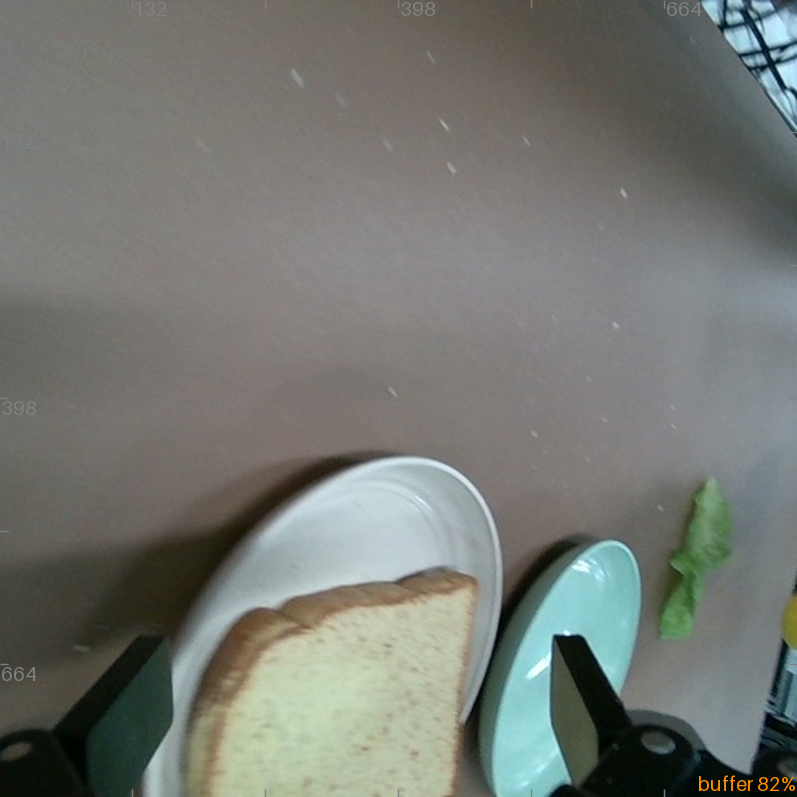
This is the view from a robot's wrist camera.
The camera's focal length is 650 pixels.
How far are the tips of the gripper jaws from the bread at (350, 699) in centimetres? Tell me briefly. My estimate: 13.4cm.
